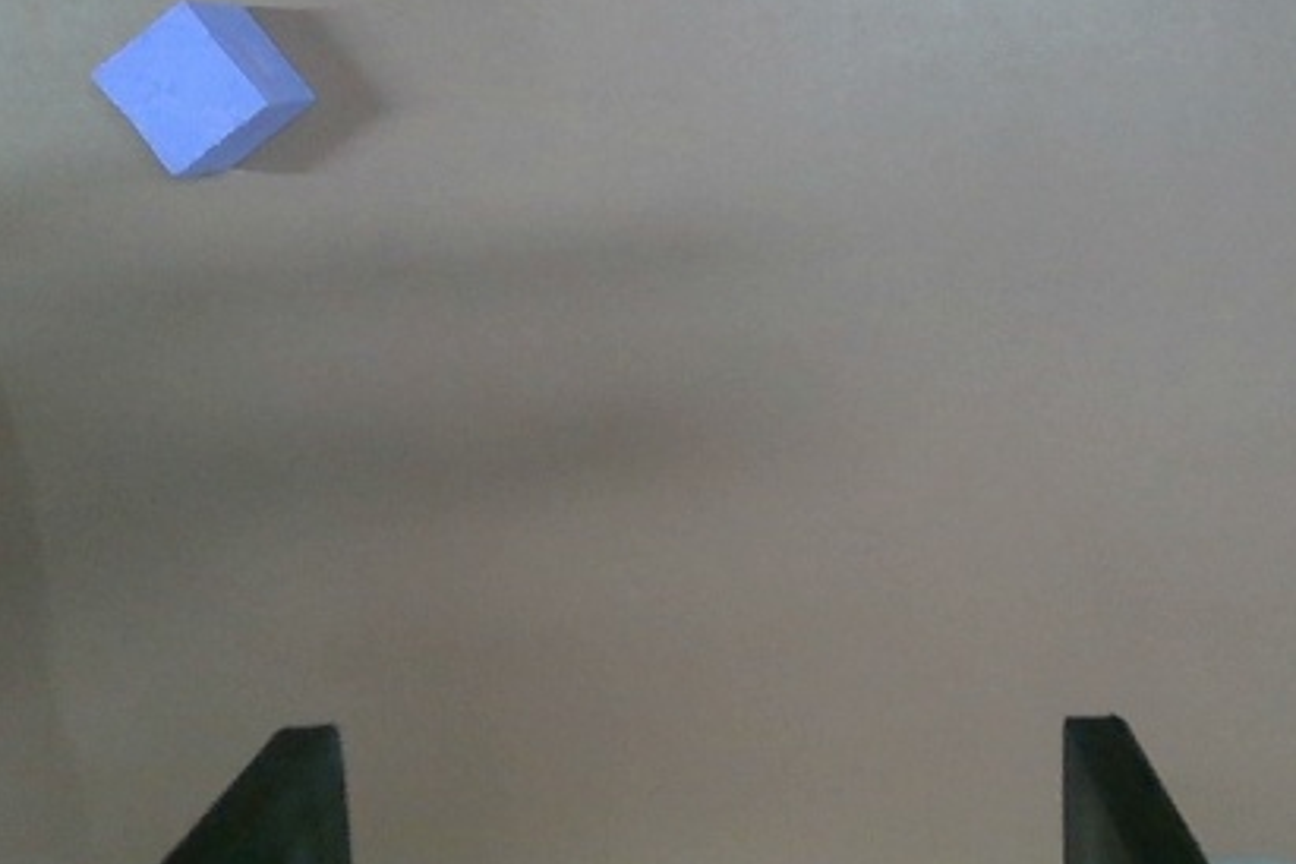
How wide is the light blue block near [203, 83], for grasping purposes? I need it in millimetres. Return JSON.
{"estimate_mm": 74}
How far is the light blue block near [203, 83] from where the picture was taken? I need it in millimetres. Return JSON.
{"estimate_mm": 548}
